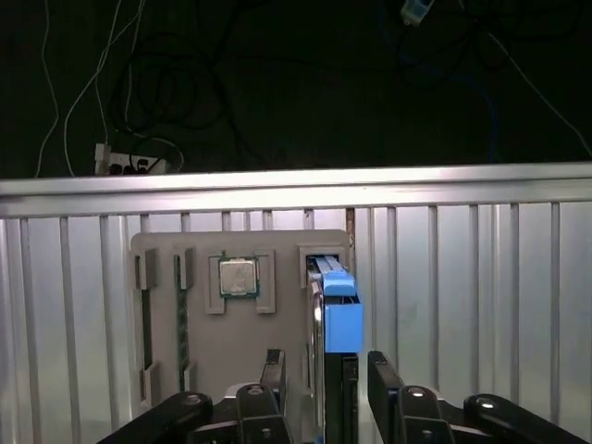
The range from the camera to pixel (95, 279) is 351 millimetres.
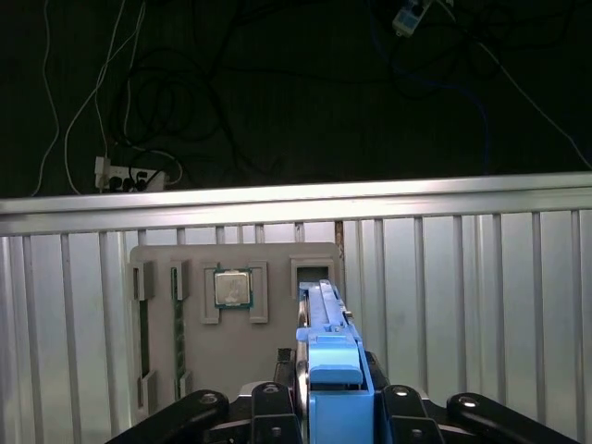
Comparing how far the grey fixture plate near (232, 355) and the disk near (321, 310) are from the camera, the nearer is the disk.
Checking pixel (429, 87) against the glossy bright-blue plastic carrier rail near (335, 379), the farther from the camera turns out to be pixel (429, 87).
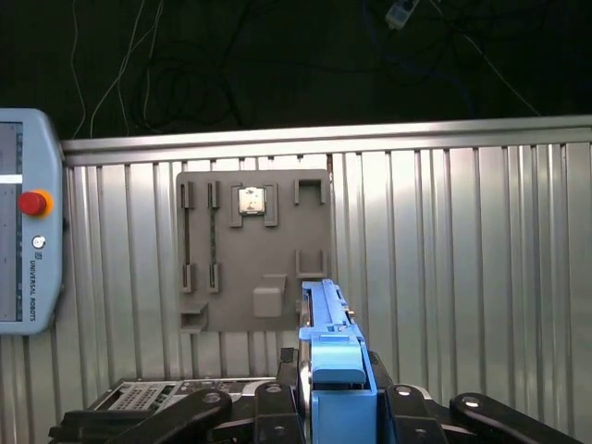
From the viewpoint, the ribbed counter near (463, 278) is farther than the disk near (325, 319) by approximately 334 millimetres.
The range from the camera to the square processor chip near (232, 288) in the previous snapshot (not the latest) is 346 millimetres.
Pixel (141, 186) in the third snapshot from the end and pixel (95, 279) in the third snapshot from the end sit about 101 millimetres from each other.
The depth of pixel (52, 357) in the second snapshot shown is 368 millimetres.
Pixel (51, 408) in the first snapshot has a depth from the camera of 358 millimetres.
